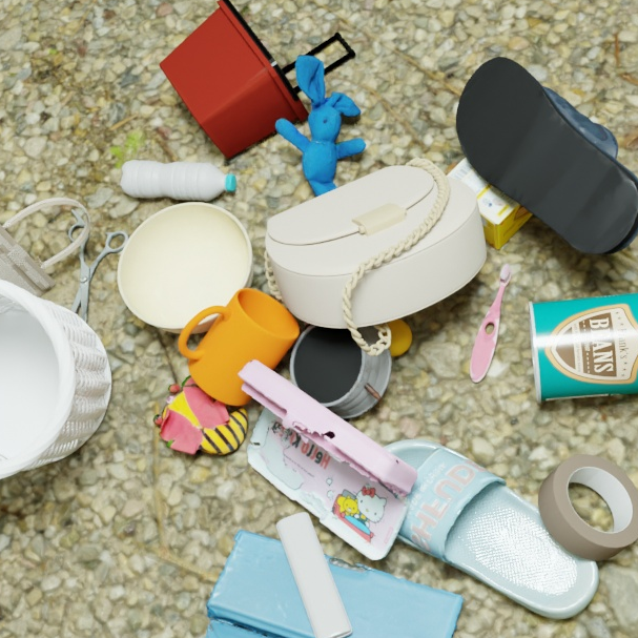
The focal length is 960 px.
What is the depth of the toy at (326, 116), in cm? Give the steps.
Edge pixels: (297, 57), (355, 155)
Physical span ≈ 13.0 cm
Span in the image = √((355 - 297)² + (155 - 57)²) = 114 px
Distance from the camera = focal length × physical span / span in the image = 960 × 13.0 / 114 = 109.5 cm
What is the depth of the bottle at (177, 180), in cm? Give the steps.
Edge pixels: (120, 178), (235, 183)
Physical span ≈ 13.6 cm
Span in the image = √((235 - 120)² + (183 - 178)²) = 115 px
Distance from the camera = focal length × physical span / span in the image = 960 × 13.6 / 115 = 113.5 cm
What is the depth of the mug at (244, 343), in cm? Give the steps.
Edge pixels: (272, 297), (200, 388)
Physical span ≈ 11.9 cm
Span in the image = √((272 - 200)² + (388 - 297)²) = 116 px
Distance from the camera = focal length × physical span / span in the image = 960 × 11.9 / 116 = 98.5 cm
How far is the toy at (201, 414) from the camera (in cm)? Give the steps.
Edge pixels: (167, 399), (242, 443)
Physical span ≈ 9.2 cm
Span in the image = √((242 - 167)² + (443 - 399)²) = 87 px
Distance from the camera = focal length × physical span / span in the image = 960 × 9.2 / 87 = 101.5 cm
